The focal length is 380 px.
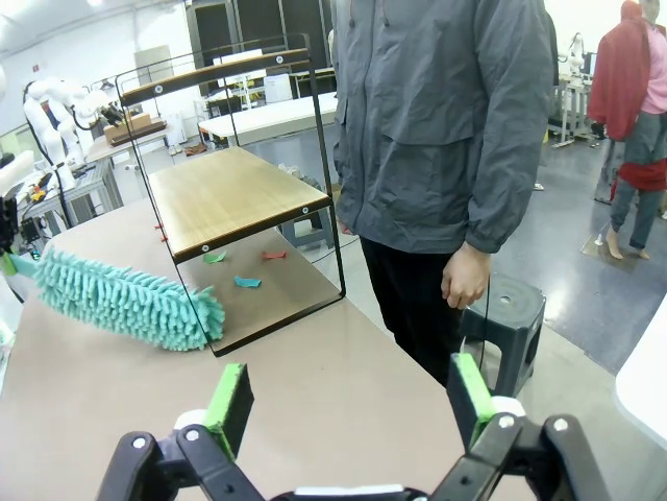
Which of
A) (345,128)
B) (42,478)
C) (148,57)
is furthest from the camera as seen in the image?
(148,57)

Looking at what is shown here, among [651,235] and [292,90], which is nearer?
[651,235]

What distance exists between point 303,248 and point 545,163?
91.03 inches

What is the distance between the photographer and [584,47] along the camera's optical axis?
3060mm

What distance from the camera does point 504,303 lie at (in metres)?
1.111

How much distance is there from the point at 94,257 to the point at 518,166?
0.897 metres

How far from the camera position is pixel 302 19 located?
6563 millimetres

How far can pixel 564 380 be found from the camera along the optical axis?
1159mm

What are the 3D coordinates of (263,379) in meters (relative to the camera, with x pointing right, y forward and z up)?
(-0.085, 0.436, -0.143)

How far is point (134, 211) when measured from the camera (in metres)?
0.978

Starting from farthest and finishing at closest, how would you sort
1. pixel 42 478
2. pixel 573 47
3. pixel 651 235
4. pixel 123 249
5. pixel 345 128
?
pixel 573 47 > pixel 651 235 > pixel 123 249 > pixel 345 128 > pixel 42 478

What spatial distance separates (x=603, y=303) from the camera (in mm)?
1428

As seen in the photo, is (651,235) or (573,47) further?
(573,47)

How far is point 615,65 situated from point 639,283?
1.110m

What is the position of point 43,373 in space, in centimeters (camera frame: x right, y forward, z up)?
(-47.2, 46.2, -18.2)

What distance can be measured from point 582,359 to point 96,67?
6.446 m

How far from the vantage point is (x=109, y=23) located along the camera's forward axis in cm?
415.3

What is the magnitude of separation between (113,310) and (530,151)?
24.03 inches

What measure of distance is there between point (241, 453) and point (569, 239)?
7.112 feet

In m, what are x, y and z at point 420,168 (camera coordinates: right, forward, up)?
(0.142, 0.584, 0.150)

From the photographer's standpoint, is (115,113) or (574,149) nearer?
(115,113)

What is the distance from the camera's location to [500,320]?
1.050 metres

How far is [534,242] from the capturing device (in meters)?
1.932
